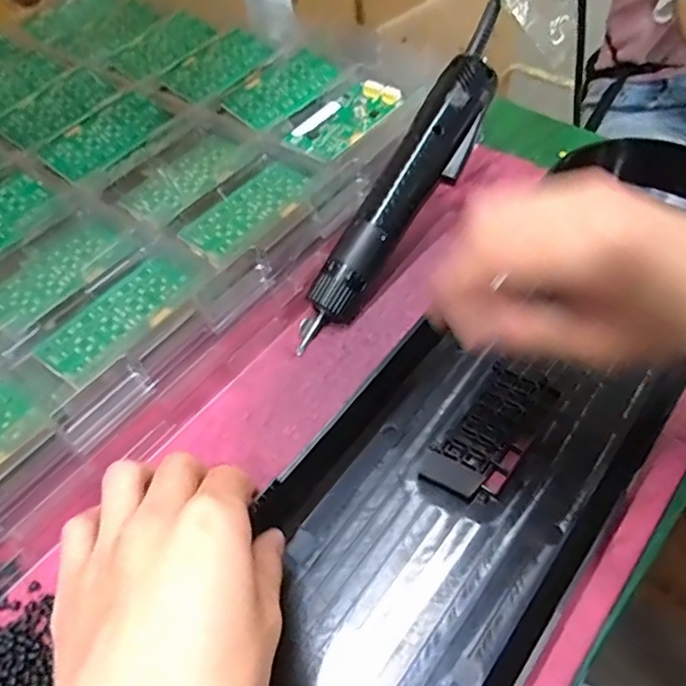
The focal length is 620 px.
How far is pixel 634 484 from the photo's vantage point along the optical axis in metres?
0.322

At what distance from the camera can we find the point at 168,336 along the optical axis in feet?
1.199

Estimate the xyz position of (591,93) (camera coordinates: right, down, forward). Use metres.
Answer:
(0.490, -0.490, 1.227)

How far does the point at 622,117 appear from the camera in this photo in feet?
3.849

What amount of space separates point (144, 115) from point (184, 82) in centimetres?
5.1

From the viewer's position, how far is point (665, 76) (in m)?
1.130

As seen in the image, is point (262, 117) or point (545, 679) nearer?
point (545, 679)

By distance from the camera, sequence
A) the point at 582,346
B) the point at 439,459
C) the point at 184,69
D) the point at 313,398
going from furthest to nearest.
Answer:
the point at 184,69
the point at 313,398
the point at 439,459
the point at 582,346

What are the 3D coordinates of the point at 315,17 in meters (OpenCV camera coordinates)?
(-0.055, -0.668, 1.299)

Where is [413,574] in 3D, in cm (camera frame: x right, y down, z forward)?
(3.5, 11.6, 30.1)

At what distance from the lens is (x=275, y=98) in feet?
1.614

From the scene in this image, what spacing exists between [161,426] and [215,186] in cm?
17.9

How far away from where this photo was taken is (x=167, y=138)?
0.482 m

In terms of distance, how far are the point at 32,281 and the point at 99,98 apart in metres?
0.204

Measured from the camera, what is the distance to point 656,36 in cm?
107.0

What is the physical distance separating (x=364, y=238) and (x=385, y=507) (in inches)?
6.75

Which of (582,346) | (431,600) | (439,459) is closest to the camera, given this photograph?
(582,346)

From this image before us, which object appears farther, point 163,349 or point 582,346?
point 163,349

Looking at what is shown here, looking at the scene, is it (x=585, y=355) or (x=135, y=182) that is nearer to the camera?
(x=585, y=355)

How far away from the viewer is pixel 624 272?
9.22 inches

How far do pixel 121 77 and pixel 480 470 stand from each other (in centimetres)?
44.0

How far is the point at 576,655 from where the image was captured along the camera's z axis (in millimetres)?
278

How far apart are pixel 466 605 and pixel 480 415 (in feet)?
0.348
